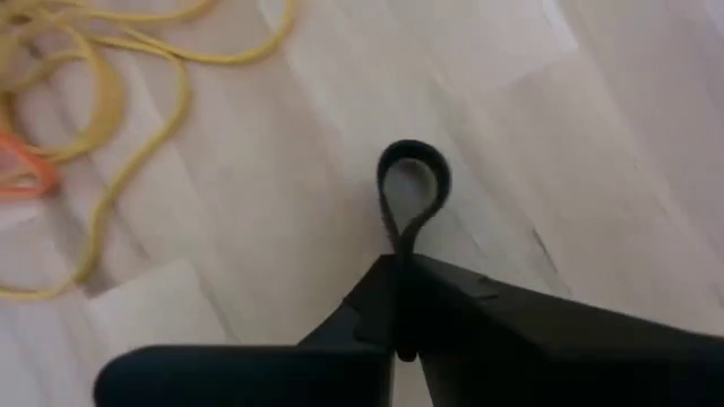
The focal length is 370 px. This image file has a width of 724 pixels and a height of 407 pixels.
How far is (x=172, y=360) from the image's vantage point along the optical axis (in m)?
0.04

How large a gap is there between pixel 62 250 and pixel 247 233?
56mm

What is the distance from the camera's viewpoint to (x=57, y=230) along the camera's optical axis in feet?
0.36

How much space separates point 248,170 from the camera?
4.48 inches

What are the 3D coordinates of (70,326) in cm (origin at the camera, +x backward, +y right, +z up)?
(-10.9, -8.8, -3.6)

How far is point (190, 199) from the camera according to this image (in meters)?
0.11

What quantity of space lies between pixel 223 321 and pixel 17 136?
8.7 centimetres

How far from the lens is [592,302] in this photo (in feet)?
0.37

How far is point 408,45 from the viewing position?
11.8 centimetres

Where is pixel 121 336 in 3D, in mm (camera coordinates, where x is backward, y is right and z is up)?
(-109, -73, -39)

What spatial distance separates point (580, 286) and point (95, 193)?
0.15 meters

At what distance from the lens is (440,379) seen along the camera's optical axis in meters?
0.08

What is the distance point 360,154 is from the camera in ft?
0.38

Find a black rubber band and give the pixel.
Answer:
[413, 175]

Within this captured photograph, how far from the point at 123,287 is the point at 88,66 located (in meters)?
0.07
